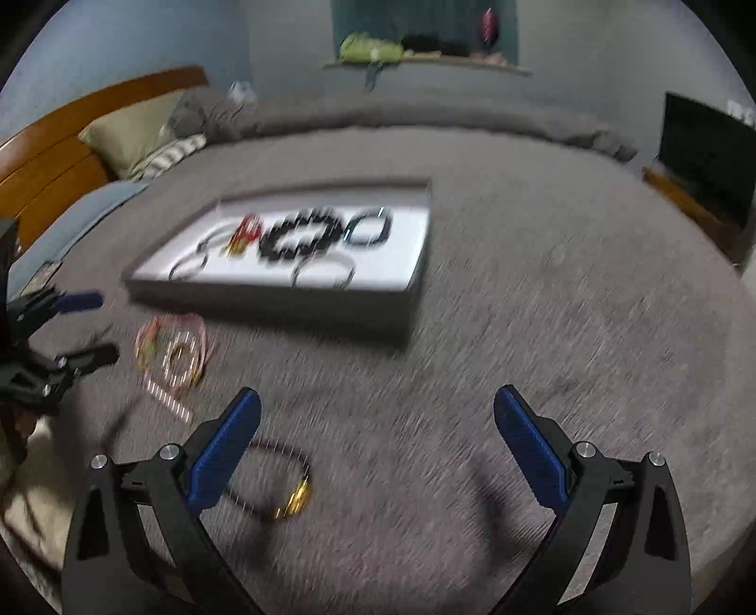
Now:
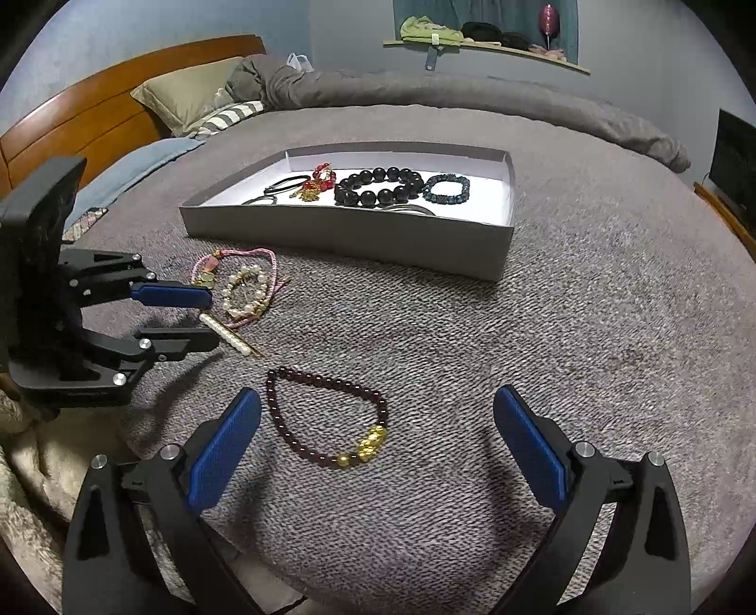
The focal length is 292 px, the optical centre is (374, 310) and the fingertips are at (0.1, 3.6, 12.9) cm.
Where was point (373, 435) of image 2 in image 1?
[301, 489]
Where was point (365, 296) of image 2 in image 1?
[285, 359]
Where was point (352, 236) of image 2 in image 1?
[270, 301]
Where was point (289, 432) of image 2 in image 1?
[232, 491]
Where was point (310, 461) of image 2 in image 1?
[251, 515]
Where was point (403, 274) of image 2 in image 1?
[318, 333]
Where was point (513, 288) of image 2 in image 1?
[426, 337]
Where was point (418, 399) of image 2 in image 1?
[338, 456]
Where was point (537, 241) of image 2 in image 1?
[457, 277]
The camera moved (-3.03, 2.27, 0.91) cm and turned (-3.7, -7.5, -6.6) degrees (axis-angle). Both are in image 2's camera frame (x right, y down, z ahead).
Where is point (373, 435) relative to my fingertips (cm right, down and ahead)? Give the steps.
Same point in image 1: (301, 489)
Lens distortion: too large to triangulate
Estimated depth ≈ 12.5 cm
Right of the camera ≈ 0.0 cm
Down from the camera ≈ 5.7 cm
Offset = (right, down, depth) − fingertips = (0.0, 5.7, 12.5) − (0.1, 3.6, 12.9) = (-0.1, 2.1, -0.4) cm
If I closed now, would that point be between the fingertips? no
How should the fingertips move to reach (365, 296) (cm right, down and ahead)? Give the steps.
Same point in image 1: (285, 359)
Lens distortion: too large to triangulate
Estimated depth ≈ 17.4 cm
Right of the camera = (x − centre x) × depth / focal length = (365 − 374) × 17.4 / 292 = -0.5 cm
Down from the camera = (y − centre y) × depth / focal length = (296 − 310) × 17.4 / 292 = -0.8 cm
Offset = (right, down, depth) − fingertips = (-0.5, -0.8, 17.4) − (0.1, 3.6, 12.9) = (-0.6, -4.4, 4.5) cm
If I closed now, would that point be between the fingertips? no
